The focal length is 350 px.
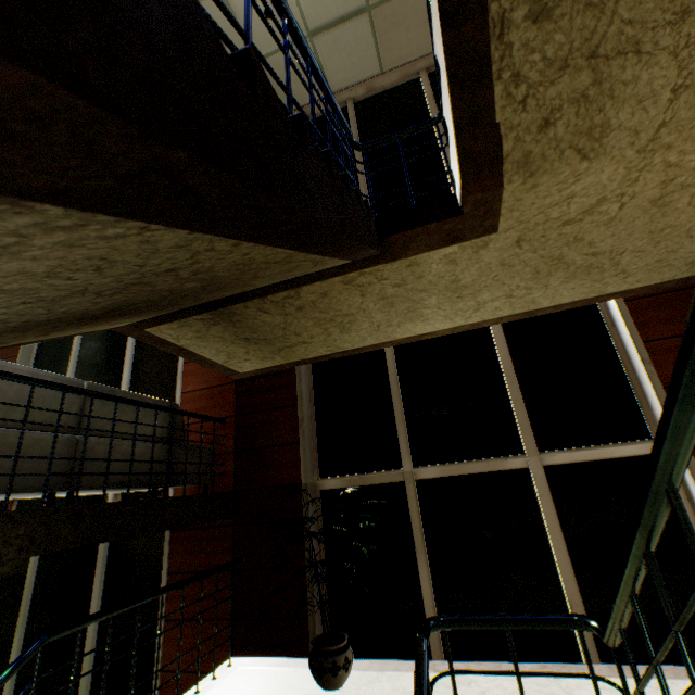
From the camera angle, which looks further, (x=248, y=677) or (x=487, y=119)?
(x=248, y=677)

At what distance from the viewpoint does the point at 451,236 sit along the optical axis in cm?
258

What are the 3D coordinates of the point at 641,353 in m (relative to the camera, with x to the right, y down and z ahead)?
(3.11, 0.06, 3.68)

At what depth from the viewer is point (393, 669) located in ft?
10.9

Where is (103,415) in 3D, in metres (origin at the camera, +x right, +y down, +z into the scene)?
(-2.38, 0.66, 3.39)

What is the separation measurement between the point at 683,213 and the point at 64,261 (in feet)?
12.3

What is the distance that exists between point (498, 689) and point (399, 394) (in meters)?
2.79

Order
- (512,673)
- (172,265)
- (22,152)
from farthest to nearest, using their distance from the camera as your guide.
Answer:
1. (512,673)
2. (172,265)
3. (22,152)

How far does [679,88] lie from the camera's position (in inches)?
72.3

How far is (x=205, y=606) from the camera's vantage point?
424cm

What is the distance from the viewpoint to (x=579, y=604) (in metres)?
3.29

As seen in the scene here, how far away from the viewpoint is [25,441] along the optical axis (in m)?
2.72

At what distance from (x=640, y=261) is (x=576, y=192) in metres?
1.51

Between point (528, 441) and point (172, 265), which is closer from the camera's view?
point (172, 265)

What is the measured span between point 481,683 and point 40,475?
399 centimetres

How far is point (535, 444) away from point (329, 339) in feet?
8.50

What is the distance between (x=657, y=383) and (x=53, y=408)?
571cm

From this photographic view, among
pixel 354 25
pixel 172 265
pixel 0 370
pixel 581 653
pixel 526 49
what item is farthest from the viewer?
pixel 354 25

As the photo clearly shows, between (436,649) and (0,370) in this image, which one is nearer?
(0,370)

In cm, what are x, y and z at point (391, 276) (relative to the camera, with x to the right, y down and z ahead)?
(38, -62, 301)

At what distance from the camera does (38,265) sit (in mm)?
778

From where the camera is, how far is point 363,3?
538 centimetres

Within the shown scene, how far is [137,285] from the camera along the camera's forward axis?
4.36 ft
